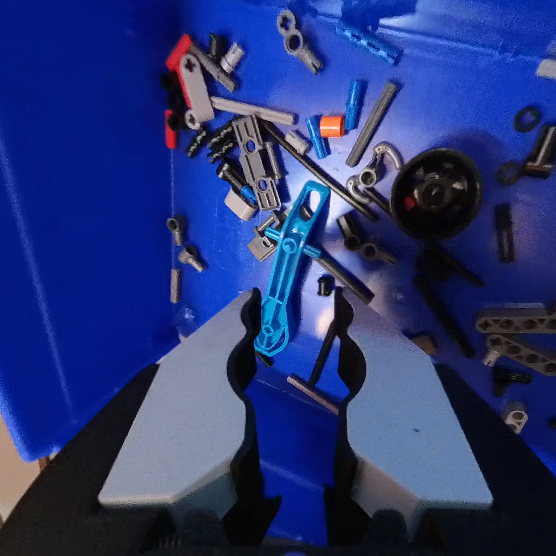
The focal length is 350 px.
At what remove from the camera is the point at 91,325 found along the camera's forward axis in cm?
18.3

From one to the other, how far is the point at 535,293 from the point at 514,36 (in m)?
0.09

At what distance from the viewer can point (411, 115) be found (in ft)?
0.45

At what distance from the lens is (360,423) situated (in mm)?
72

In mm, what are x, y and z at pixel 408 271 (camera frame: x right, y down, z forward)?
(59, -1, 158)

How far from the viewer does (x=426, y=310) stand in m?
0.16

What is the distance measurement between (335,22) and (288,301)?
0.11 m

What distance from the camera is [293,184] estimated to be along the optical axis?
0.550ft

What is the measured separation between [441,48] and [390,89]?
19mm

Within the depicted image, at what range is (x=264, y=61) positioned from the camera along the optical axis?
0.15m

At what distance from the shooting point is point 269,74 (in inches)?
6.10

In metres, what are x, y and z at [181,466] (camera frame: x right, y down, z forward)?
(-0.018, 0.037, 0.064)

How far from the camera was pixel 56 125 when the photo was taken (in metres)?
0.14

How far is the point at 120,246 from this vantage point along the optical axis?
18.2 centimetres

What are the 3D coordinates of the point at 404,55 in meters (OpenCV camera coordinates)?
(0.044, -0.075, 0.132)
